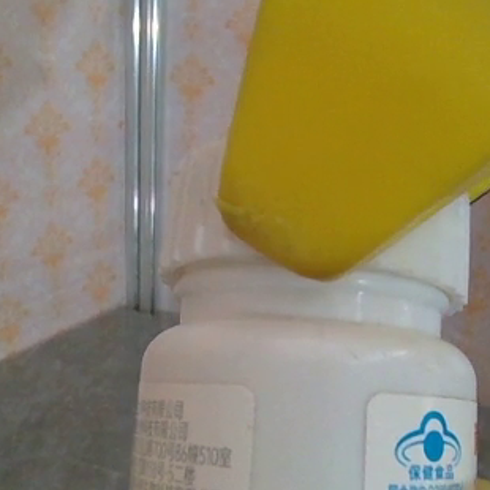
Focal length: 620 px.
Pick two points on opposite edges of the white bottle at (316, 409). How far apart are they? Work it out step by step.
Physical span ≈ 3.8 cm
Edge pixels: (140, 407), (475, 412)
Apparent span = √((475 − 140)² + (412 − 407)²) = 335 px
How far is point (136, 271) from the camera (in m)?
0.79
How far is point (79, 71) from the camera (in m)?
0.66
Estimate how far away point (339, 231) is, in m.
0.06
